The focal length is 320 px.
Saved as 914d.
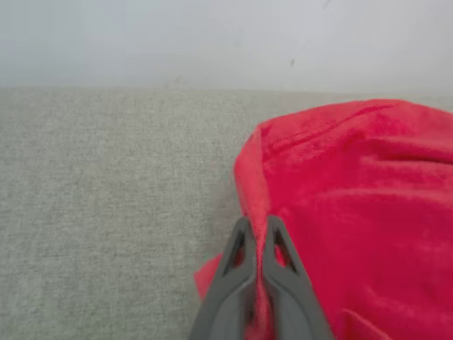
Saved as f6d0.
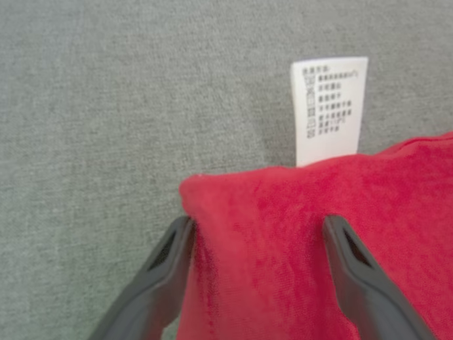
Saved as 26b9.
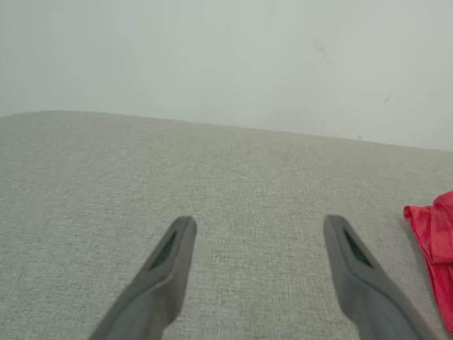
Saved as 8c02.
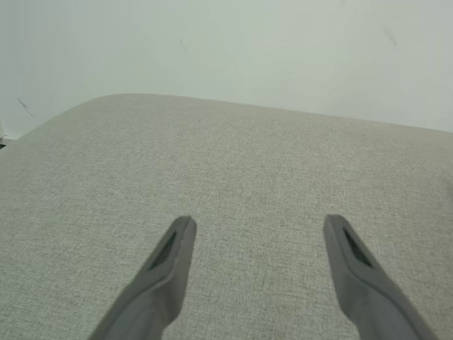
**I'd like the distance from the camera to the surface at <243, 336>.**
About 0.171 metres.

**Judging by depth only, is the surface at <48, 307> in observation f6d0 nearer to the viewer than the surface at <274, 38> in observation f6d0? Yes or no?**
Yes

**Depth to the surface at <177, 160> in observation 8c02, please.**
That's 0.317 metres.

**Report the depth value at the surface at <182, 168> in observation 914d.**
It's about 0.180 metres away.

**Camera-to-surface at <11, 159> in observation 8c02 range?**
Looks like 0.343 metres.

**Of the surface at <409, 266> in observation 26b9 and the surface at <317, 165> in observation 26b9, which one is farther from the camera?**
The surface at <317, 165> in observation 26b9 lies farther out.

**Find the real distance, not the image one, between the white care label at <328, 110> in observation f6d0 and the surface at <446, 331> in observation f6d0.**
approx 0.081 metres

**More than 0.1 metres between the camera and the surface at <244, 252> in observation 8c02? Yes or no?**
Yes

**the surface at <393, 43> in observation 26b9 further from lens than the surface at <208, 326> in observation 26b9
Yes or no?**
Yes

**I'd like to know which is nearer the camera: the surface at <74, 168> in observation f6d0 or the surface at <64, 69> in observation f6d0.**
Looks like the surface at <74, 168> in observation f6d0.

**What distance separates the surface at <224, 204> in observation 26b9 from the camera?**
Maybe 0.274 metres.

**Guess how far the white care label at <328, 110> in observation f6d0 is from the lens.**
That's 0.104 metres.

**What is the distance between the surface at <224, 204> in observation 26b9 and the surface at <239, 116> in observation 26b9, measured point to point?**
That's roughly 0.480 metres.

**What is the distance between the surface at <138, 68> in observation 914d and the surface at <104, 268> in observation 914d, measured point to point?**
Just about 0.414 metres.

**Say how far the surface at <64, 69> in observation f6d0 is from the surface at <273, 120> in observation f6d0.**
Just about 0.095 metres.

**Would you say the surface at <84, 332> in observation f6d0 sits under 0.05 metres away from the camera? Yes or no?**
No

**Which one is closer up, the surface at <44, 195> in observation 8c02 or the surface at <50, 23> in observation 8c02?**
The surface at <44, 195> in observation 8c02 is nearer the lens.

